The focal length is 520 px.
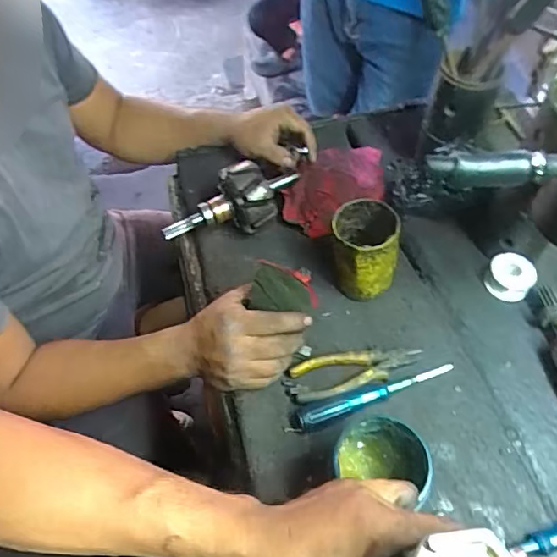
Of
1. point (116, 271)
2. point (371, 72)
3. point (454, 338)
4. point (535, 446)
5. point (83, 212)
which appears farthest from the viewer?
point (371, 72)

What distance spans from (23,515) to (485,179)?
0.44 meters

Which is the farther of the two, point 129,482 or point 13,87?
point 13,87

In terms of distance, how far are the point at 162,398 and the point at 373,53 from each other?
1030mm

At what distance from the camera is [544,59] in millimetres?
662

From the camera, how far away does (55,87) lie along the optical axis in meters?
0.70

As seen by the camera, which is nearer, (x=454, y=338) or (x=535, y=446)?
(x=535, y=446)

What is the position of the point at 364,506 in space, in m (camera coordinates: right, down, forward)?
(0.057, 0.152, 0.348)

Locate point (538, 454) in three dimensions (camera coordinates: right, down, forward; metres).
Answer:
(0.276, 0.187, 0.552)

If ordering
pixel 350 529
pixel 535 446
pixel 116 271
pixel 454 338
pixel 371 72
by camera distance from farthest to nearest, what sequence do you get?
pixel 371 72 > pixel 116 271 > pixel 454 338 > pixel 535 446 > pixel 350 529

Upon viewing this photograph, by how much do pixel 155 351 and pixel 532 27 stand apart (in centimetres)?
56.6

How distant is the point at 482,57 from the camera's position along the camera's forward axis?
2.052 feet

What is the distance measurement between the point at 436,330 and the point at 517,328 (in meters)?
0.10

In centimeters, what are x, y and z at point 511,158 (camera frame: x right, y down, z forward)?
(20.4, -10.5, 45.6)

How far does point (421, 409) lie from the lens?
58.2cm

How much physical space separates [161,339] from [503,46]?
52.3 cm

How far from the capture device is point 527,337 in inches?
24.62

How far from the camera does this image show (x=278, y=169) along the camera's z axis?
75.1cm

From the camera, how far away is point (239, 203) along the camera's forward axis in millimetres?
678

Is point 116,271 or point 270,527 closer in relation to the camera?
point 270,527

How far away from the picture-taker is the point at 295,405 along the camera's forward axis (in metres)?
0.59

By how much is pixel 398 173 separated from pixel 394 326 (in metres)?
0.26

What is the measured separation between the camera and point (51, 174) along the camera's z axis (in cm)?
71.5
